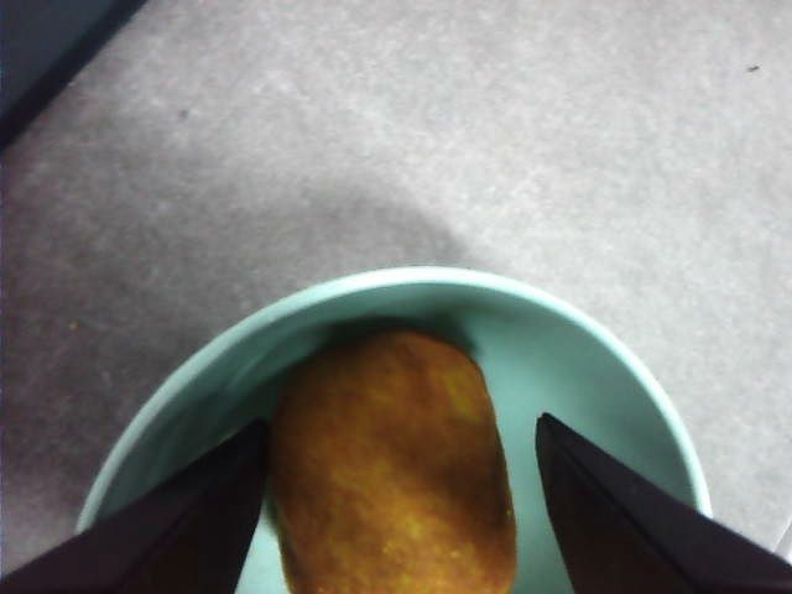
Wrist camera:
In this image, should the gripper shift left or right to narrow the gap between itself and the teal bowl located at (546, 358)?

right

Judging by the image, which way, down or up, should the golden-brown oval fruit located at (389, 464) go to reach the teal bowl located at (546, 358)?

up

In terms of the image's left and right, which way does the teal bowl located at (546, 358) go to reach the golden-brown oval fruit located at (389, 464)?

left

